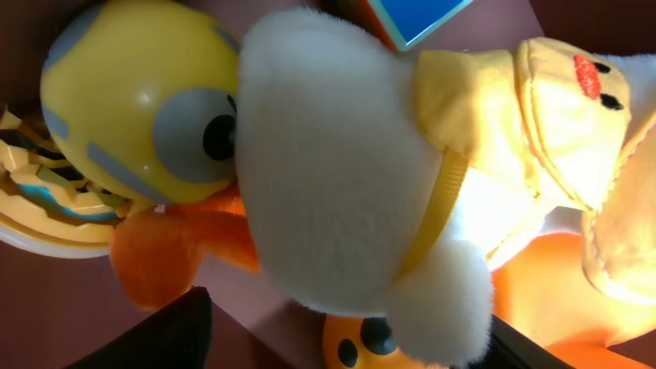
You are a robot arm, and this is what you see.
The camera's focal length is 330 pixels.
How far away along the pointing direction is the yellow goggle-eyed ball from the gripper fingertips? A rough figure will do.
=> Approximately 6 millimetres.
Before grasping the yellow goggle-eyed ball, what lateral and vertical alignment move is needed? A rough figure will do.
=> 41 millimetres left and 61 millimetres up.
